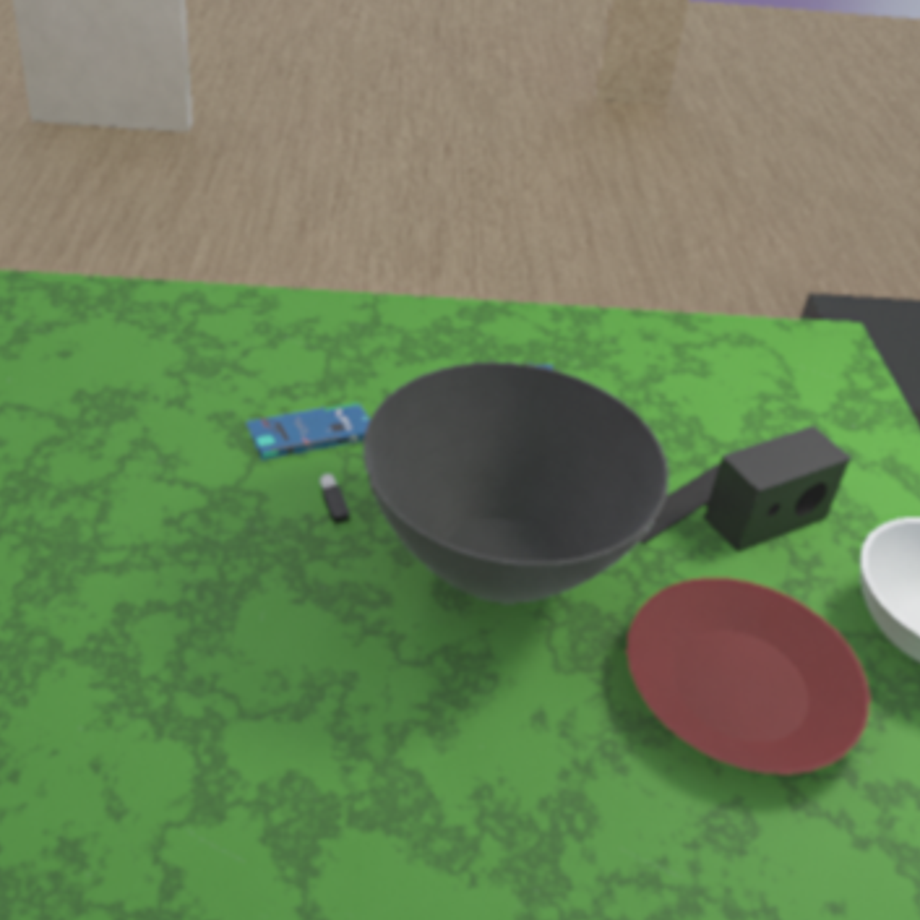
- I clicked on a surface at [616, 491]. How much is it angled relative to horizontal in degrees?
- 59 deg.
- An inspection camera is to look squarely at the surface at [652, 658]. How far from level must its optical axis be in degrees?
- 60 deg.
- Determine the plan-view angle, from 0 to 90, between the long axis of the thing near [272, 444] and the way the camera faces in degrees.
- 63 deg.
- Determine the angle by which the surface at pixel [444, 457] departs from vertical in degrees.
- 35 deg.
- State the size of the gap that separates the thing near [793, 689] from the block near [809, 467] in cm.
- 5.7 cm.
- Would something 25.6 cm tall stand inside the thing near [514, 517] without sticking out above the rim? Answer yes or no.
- No.
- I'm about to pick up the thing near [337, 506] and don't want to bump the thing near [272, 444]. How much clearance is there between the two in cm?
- 4.9 cm.
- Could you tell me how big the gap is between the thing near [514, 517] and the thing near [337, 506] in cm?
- 6.6 cm.
